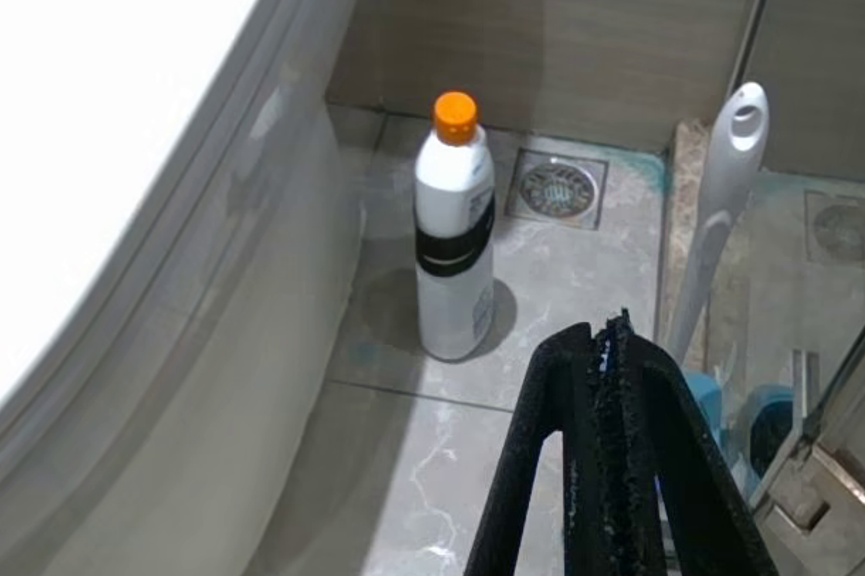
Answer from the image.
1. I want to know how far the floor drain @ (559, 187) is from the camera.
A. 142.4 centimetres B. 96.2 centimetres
B
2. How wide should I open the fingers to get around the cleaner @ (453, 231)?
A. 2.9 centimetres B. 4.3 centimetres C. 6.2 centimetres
C
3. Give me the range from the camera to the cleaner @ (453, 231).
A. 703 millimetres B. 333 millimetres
A
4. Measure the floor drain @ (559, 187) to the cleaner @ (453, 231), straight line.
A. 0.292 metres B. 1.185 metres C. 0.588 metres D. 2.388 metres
A
